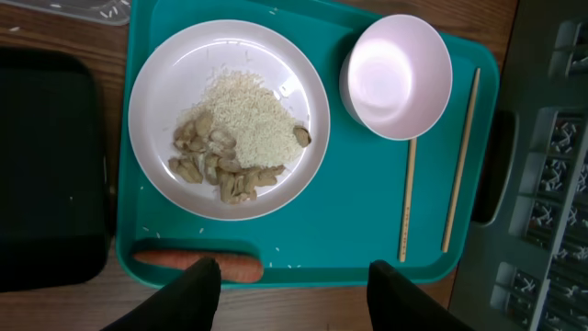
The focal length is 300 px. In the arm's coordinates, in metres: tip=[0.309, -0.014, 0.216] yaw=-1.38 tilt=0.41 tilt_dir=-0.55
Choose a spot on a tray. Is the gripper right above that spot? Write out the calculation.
Tray: pixel (319, 239)
Going straight down, the gripper lands at: (233, 170)
Gap right in the image: about 0.098 m
Gap up in the image: about -0.089 m
Image right, in the arm's axes = (cos(yaw), sin(yaw)) = (cos(-1.38), sin(-1.38)) = (0.190, -0.982)
Image up, in the arm's axes = (-sin(yaw), cos(yaw)) = (0.982, 0.190)
Move = gap right * image right + gap up * image up = 0.098 * (0.190, -0.982) + (-0.089) * (0.982, 0.190) = (-0.069, -0.113) m
New position = tip + move = (0.309, -0.014) + (-0.069, -0.113) = (0.240, -0.127) m
Distance to move = sqrt((-0.069)^2 + (-0.113)^2) = 0.132 m
Lined up (within 0.02 m)? 0.132 >= 0.02, so no
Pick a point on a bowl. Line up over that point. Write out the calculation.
Bowl: pixel (397, 74)
Going straight down, the gripper lands at: (233, 170)
Gap right in the image: about 0.185 m
Gap up in the image: about 0.101 m
Image right, in the arm's axes = (cos(yaw), sin(yaw)) = (cos(-1.38), sin(-1.38)) = (0.190, -0.982)
Image up, in the arm's axes = (-sin(yaw), cos(yaw)) = (0.982, 0.190)
Move = gap right * image right + gap up * image up = 0.185 * (0.190, -0.982) + 0.101 * (0.982, 0.190) = (0.134, -0.162) m
New position = tip + move = (0.309, -0.014) + (0.134, -0.162) = (0.443, -0.176) m
Distance to move = sqrt(0.134^2 + (-0.162)^2) = 0.210 m
Lined up before moving (within 0.02 m)? 0.210 >= 0.02, so no
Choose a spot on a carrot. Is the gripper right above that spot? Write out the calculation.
Carrot: pixel (242, 268)
Going straight down, the gripper lands at: (233, 170)
Gap right in the image: about 0.006 m
Gap up in the image: about -0.101 m
Image right, in the arm's axes = (cos(yaw), sin(yaw)) = (cos(-1.38), sin(-1.38)) = (0.190, -0.982)
Image up, in the arm's axes = (-sin(yaw), cos(yaw)) = (0.982, 0.190)
Move = gap right * image right + gap up * image up = 0.006 * (0.190, -0.982) + (-0.101) * (0.982, 0.190) = (-0.098, -0.025) m
New position = tip + move = (0.309, -0.014) + (-0.098, -0.025) = (0.211, -0.039) m
Distance to move = sqrt((-0.098)^2 + (-0.025)^2) = 0.101 m
Lined up (within 0.02 m)? 0.101 >= 0.02, so no
